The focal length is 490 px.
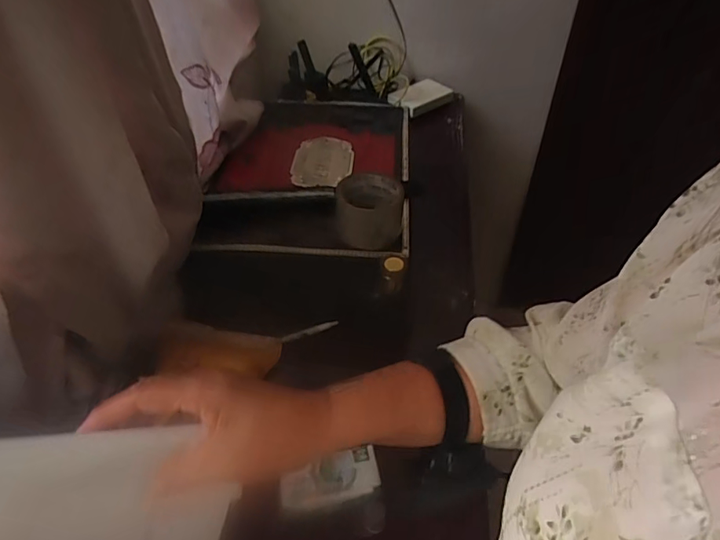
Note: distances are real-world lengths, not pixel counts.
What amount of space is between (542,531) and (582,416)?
0.06m

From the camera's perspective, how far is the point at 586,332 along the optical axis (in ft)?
1.07

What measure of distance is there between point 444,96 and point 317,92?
307mm

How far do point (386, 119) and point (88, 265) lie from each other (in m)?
0.59

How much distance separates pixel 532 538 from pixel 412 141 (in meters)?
1.03

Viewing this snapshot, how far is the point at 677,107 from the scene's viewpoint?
109.1 centimetres

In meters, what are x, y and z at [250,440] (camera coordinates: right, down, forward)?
(-0.064, 0.101, 0.286)

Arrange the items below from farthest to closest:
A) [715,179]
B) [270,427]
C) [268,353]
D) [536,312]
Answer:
1. [268,353]
2. [536,312]
3. [270,427]
4. [715,179]

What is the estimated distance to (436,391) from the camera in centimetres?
34.1

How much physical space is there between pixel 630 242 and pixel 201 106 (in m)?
1.30

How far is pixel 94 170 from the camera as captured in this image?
1.335ft

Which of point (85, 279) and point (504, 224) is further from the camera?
point (504, 224)

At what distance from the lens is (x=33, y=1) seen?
1.089 feet

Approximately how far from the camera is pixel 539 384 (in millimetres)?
357

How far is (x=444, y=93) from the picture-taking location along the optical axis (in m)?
1.18

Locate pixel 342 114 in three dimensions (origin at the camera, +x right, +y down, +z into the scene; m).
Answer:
(-0.032, -0.287, 0.891)

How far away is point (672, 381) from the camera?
21.9 centimetres

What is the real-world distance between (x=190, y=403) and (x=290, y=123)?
703mm

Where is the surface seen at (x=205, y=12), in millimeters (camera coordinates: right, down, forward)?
(-248, -414, 778)

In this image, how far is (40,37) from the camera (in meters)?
0.34

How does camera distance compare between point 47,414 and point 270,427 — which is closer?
point 270,427

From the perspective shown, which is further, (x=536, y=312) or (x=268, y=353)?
(x=268, y=353)

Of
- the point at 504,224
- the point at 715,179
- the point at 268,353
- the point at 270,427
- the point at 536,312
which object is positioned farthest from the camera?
the point at 504,224
